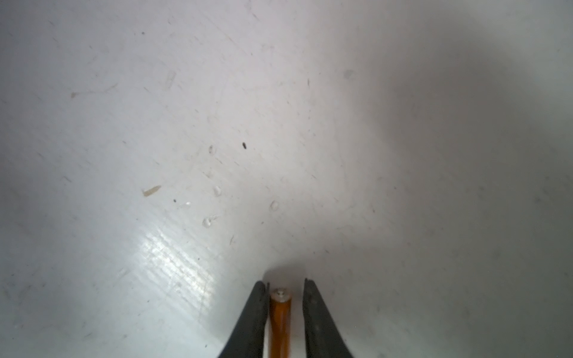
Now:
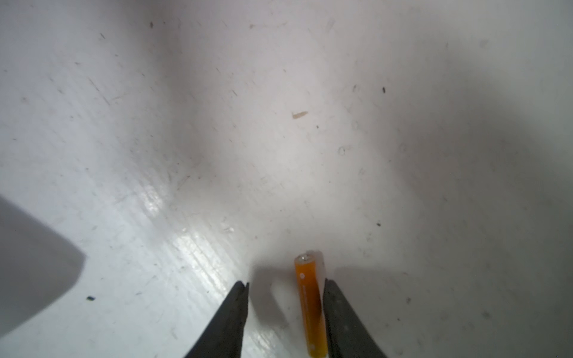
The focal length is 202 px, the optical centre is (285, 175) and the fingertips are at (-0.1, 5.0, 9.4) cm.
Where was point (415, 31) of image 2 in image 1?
[271, 72]
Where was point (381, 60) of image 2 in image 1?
[237, 112]
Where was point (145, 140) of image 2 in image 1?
out of view
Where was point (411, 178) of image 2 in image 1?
[288, 236]
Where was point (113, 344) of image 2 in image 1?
out of view
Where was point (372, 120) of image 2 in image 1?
[237, 182]
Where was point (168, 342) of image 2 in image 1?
out of view
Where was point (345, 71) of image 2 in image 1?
[196, 131]
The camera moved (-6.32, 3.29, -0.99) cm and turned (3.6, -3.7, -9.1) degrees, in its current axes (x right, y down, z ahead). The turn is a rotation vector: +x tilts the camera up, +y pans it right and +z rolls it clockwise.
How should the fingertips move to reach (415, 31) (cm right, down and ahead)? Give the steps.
Same point in image 1: (271, 72)
Lens distortion: small
With the camera's turn undone = (271, 72) rotated by (-3.6, 3.7, 9.1) degrees = (299, 88)
Disparity in x = 299 − 415 = -116 px
Pixels from centre = 299 − 285 = 14 px
Depth = (focal length × move right − pixels from centre × move ahead) / disparity = (202 × (-6.32) − 14 × (-0.99)) / (-116) = (-1276.64 − (-13.86)) / (-116) = -1262.78 / (-116) = 10.9 cm
Right of the camera ≈ 7.0 cm
Down from the camera ≈ -7.3 cm
From the fingertips = (right, down, depth) − fingertips = (7.0, -7.3, 10.9) − (-0.1, 5.0, 9.4) = (7.1, -12.3, 1.5) cm
Between the fingers? no
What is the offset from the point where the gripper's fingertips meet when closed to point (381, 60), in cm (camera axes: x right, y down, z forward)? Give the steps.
Same point in image 1: (237, 112)
Lens distortion: small
With the camera's turn undone = (237, 112) rotated by (-3.6, 3.7, 9.1) degrees = (260, 121)
Disparity in x = 260 − 381 = -121 px
Pixels from centre = 260 − 285 = -25 px
Depth = (focal length × move right − pixels from centre × move ahead) / disparity = (202 × (-6.32) − (-25) × (-0.99)) / (-121) = (-1276.64 − 24.75) / (-121) = -1301.39 / (-121) = 10.8 cm
Right of the camera ≈ 5.1 cm
Down from the camera ≈ -5.9 cm
From the fingertips = (right, down, depth) − fingertips = (5.1, -5.9, 10.8) − (-0.1, 5.0, 9.4) = (5.2, -10.9, 1.4) cm
Between the fingers? no
